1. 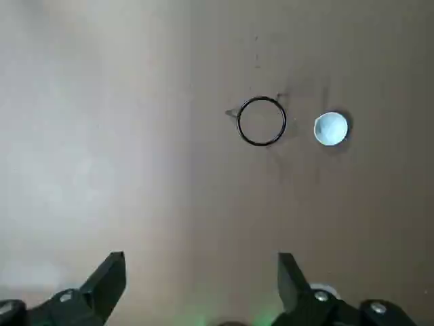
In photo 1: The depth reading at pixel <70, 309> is 8.9 cm.
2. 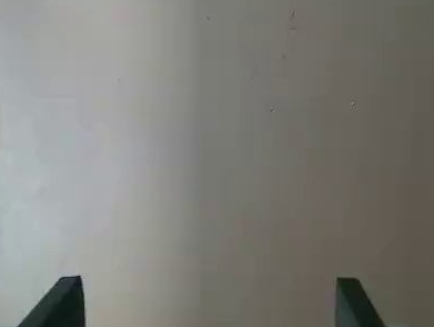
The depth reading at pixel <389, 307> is 63.6 cm.
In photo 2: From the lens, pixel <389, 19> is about 56.8 cm away.
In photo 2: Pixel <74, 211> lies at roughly 66.1 cm from the camera.
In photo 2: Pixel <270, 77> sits 59.8 cm from the camera.
